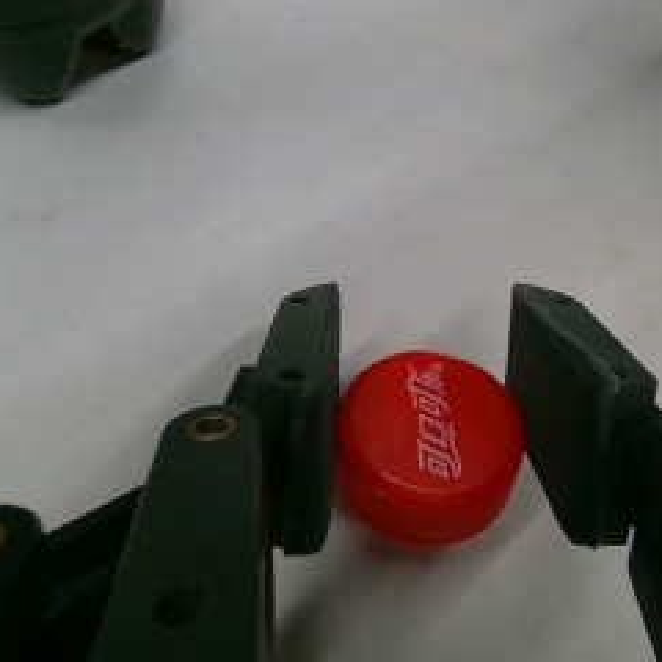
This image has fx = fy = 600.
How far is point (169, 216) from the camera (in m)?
0.161
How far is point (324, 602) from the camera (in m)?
0.121
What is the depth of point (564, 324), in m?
0.092
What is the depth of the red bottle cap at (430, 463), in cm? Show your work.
Real span: about 3.1 cm
Endpoints: (430, 351), (430, 544)
Span in the image = 544 - 351 = 193 px
Depth = focal length * real span / span in the image = 600 * 3.1 / 193 = 9.6 cm
